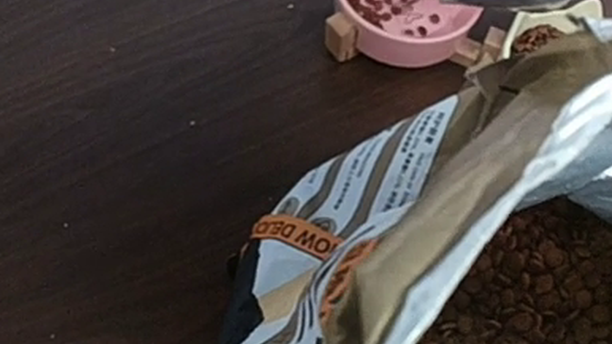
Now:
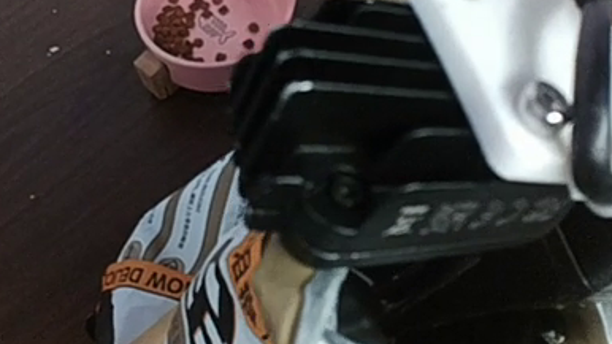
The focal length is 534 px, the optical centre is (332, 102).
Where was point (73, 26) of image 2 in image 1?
out of view
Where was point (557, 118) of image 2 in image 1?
moved
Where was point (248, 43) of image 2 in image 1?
[428, 31]
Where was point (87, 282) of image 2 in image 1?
[233, 217]
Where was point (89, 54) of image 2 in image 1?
[271, 4]
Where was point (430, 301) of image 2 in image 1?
moved
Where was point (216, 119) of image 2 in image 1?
[388, 92]
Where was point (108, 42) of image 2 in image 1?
out of view
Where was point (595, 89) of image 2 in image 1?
moved
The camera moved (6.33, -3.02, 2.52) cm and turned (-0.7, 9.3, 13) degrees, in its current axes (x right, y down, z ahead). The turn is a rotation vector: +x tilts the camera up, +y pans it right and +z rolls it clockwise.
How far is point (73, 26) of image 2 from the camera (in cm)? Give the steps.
In image 1: out of view, so can't triangulate
Depth ≈ 45.7 cm
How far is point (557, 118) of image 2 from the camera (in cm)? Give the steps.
In image 1: it moved, so can't triangulate
Depth ≈ 6.3 cm
